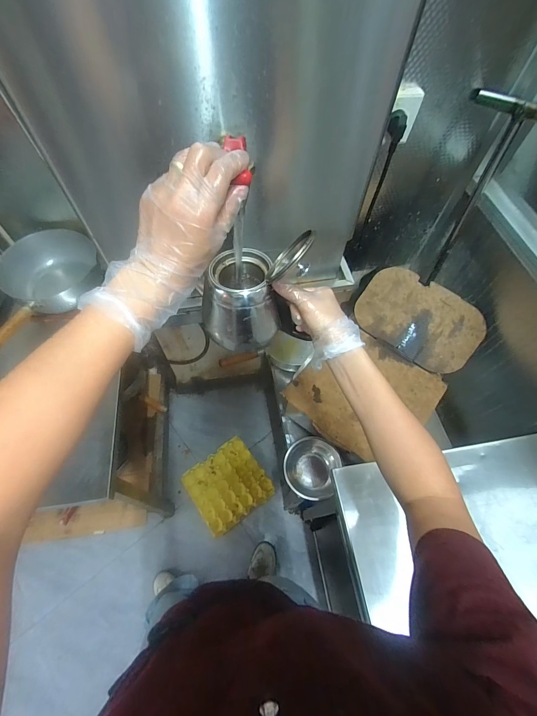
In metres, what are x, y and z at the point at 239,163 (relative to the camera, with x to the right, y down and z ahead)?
(-0.024, -0.161, 0.258)

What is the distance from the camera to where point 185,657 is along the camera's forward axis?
261 mm

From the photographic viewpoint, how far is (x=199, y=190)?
24.6 cm

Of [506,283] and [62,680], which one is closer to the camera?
[506,283]

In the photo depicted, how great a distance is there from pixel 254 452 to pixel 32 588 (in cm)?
90.1

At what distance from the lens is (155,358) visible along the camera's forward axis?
1.305 m

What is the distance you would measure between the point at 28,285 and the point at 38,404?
2.728 feet

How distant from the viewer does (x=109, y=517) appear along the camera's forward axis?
1.049m

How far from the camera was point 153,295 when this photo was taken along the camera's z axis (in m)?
0.268

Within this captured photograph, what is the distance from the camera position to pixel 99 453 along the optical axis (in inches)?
26.05

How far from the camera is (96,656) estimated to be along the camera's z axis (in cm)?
106.3

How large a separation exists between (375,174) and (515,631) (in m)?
0.764

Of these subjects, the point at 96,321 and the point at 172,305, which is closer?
the point at 96,321

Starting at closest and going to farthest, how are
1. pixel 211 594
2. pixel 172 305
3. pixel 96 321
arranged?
pixel 96 321, pixel 172 305, pixel 211 594

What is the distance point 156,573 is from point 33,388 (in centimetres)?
130.1

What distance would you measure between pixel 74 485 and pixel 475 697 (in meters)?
0.668

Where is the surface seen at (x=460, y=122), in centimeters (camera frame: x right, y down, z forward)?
(42.7, -52.3, 69.3)

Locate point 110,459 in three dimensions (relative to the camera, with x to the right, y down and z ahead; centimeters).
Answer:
(-33.9, 21.8, 66.9)

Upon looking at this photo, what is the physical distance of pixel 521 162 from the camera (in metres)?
0.804

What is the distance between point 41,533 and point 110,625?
43.6cm

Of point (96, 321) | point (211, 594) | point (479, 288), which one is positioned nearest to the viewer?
point (96, 321)

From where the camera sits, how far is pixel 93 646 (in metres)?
1.075

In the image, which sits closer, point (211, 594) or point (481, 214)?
point (211, 594)
